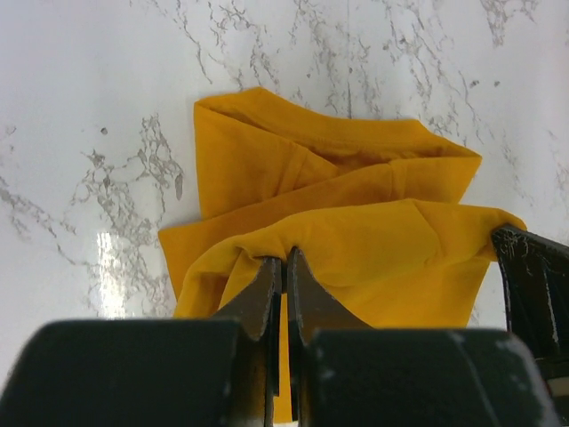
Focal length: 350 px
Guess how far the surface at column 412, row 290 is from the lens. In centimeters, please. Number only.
23.5
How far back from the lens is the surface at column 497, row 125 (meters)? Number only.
0.327
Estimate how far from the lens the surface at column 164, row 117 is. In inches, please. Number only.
9.8
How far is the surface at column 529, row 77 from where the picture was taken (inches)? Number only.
13.1
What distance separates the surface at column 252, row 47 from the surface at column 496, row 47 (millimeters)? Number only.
231
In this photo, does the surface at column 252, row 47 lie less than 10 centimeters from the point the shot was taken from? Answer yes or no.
no
